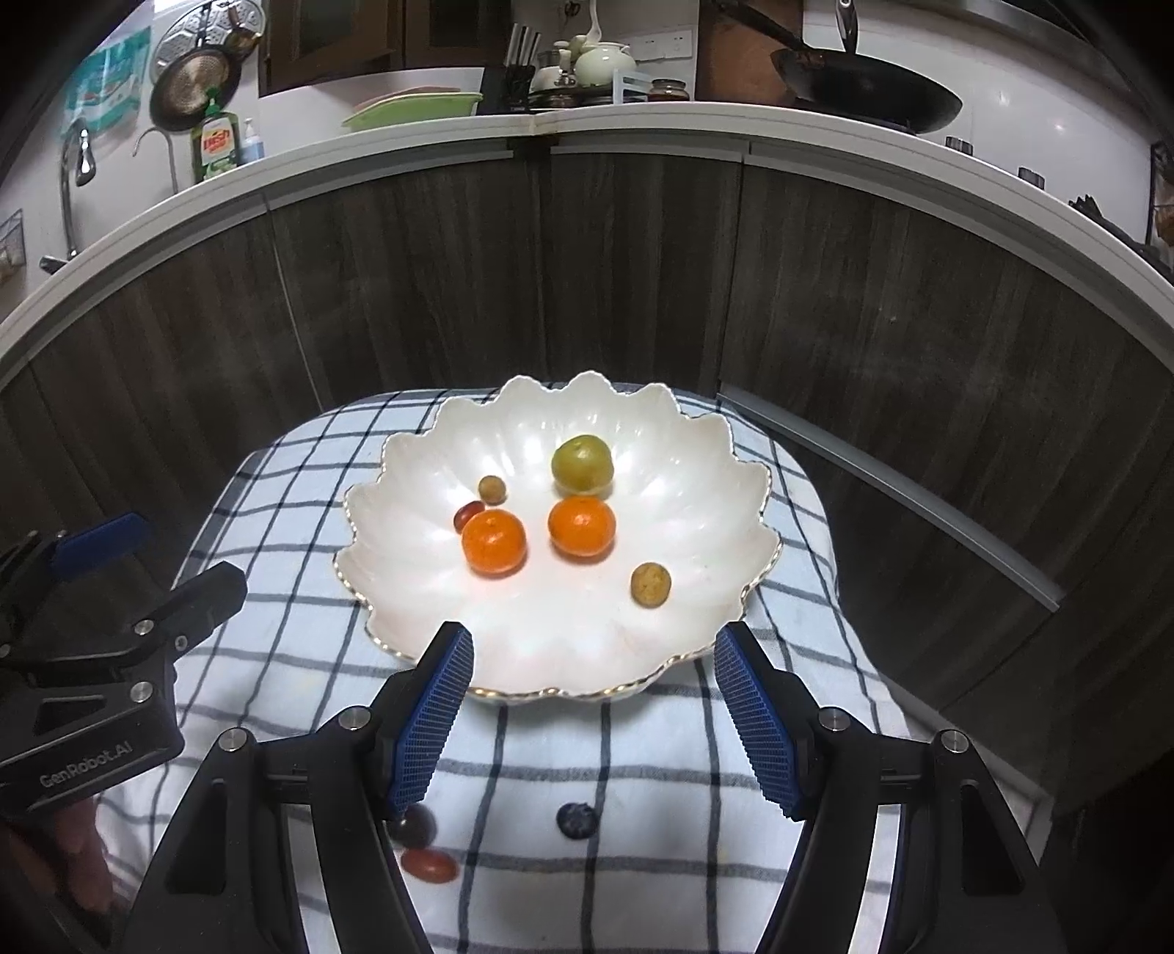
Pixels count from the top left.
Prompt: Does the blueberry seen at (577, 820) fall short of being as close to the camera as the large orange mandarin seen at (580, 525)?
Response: No

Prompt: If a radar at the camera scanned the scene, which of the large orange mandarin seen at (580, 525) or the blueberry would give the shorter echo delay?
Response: The blueberry

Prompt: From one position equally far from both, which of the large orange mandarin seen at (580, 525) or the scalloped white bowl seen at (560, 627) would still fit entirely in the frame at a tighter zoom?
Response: The large orange mandarin

